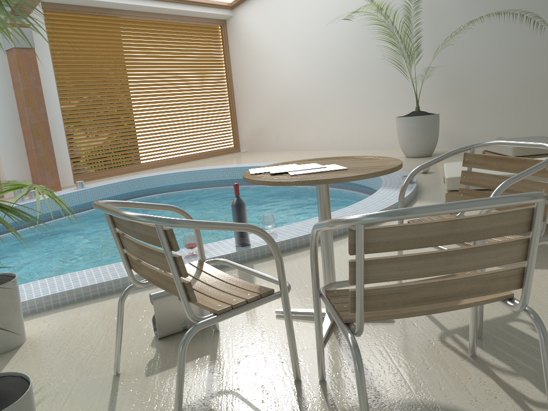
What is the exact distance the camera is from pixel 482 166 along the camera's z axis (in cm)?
234

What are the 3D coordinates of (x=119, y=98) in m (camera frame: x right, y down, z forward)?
(-2.98, -2.07, 9.16)

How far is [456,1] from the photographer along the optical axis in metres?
7.57

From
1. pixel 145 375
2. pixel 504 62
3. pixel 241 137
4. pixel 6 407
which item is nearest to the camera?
pixel 6 407

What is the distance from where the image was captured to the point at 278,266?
5.41 feet

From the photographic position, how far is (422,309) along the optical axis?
1449 mm

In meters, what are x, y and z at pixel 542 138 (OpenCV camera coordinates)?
(2.64, -0.66, 4.66)

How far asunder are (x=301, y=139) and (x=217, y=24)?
323 cm

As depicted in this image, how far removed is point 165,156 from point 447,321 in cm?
866

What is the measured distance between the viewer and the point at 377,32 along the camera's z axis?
8.52m

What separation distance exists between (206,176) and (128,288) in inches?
243

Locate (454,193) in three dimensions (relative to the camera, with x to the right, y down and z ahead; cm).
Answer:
(120, -8, 317)

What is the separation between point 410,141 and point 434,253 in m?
6.36

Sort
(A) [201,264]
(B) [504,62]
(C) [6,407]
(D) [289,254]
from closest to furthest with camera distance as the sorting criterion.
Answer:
(C) [6,407]
(A) [201,264]
(D) [289,254]
(B) [504,62]

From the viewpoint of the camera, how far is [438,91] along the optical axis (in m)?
8.07

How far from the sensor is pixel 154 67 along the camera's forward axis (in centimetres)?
968

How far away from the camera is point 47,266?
14.5 ft

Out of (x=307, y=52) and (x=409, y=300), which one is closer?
(x=409, y=300)

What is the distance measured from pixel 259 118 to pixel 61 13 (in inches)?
174

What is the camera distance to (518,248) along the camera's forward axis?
1311 millimetres

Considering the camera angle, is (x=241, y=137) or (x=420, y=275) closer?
(x=420, y=275)

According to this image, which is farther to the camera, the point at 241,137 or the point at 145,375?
the point at 241,137

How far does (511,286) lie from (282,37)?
9311 millimetres
